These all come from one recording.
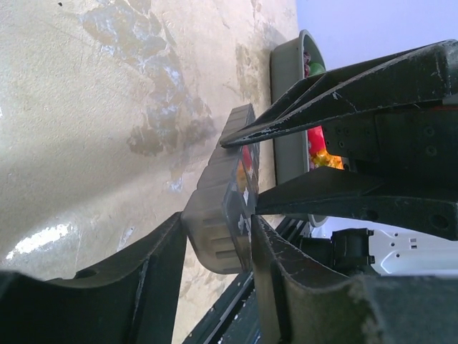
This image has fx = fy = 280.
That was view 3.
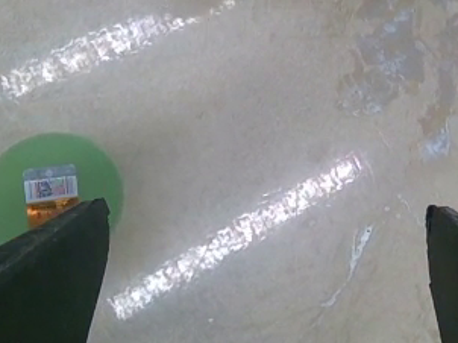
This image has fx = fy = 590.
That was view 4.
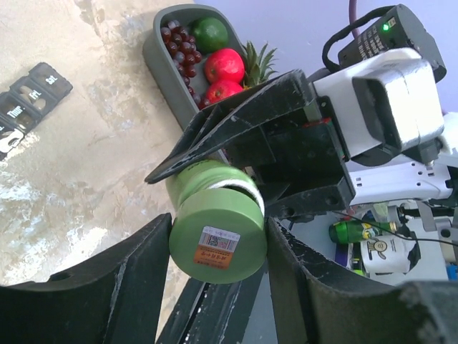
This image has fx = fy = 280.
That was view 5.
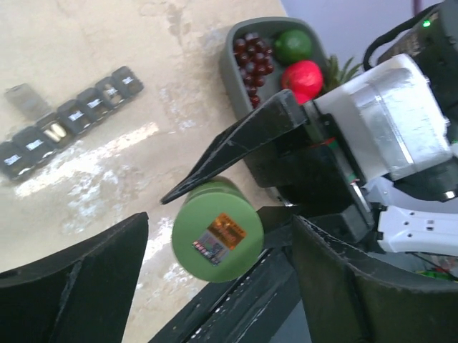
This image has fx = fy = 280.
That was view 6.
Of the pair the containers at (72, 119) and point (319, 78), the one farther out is point (319, 78).
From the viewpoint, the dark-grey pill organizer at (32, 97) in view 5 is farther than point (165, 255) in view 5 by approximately twenty centimetres.
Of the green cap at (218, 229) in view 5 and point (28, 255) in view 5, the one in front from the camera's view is the green cap at (218, 229) in view 5.
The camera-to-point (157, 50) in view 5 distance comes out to forty-two centimetres.
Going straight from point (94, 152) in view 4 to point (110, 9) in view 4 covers six centimetres.
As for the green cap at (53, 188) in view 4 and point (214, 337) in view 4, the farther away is point (214, 337) in view 4.
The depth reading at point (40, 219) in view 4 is twenty-three centimetres.
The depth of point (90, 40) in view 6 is thirty-eight centimetres.
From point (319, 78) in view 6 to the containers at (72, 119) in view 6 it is forty-three centimetres.
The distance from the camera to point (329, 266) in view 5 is eight centimetres.
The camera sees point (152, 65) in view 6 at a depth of forty-three centimetres.
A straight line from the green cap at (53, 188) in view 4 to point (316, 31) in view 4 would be fourteen centimetres long.
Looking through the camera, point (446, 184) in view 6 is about twelve centimetres away.
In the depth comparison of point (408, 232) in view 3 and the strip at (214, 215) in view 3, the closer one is the strip at (214, 215) in view 3.
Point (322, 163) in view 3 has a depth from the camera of fifty-seven centimetres.
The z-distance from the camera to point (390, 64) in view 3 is twelve centimetres.
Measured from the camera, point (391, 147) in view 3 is sixteen centimetres away.
